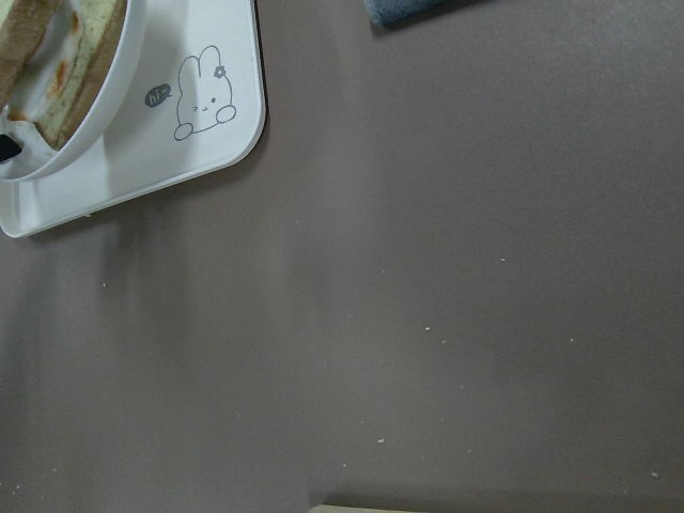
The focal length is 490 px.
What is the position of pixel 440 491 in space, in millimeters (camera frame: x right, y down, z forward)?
(52, 125, 262)

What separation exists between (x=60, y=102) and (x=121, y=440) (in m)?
0.249

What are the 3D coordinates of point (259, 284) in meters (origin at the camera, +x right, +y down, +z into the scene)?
(-0.056, 0.020, 0.329)

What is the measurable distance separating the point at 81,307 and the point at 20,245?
11.0cm

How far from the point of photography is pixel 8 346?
45.8cm

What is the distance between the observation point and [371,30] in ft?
1.000

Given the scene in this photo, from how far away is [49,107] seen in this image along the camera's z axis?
12.74 inches

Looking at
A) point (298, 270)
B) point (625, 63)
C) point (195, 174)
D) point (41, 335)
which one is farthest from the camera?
point (41, 335)

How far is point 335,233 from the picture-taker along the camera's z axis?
1.001 ft

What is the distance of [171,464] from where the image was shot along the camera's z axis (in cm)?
35.2

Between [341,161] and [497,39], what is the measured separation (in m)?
0.111

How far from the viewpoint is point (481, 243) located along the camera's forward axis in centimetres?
26.3

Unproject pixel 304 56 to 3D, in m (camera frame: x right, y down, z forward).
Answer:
(-0.026, -0.131, 0.327)

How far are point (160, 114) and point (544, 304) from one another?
1.013ft

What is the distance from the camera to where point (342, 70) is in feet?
1.024

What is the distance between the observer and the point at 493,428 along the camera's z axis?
0.253 meters

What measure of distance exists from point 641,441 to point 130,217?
0.367 m

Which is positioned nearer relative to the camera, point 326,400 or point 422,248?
point 422,248

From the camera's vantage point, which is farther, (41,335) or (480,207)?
(41,335)

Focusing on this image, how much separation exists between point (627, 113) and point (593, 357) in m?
0.117

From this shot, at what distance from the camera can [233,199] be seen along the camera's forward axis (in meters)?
0.345

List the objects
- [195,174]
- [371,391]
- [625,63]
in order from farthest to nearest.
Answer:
[195,174] > [371,391] > [625,63]

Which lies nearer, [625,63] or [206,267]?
[625,63]
